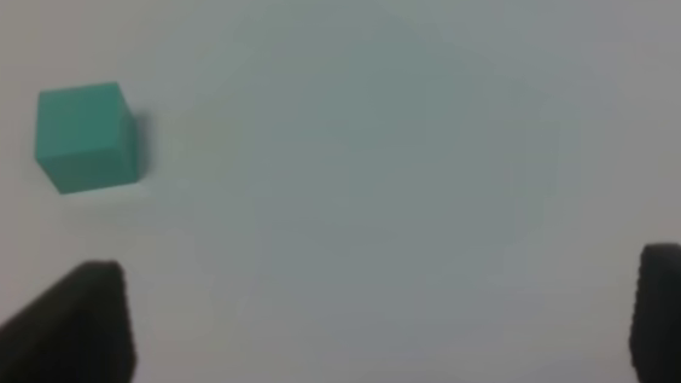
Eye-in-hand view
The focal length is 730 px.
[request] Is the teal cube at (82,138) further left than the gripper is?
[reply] yes
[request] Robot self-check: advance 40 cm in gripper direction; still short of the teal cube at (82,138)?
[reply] no
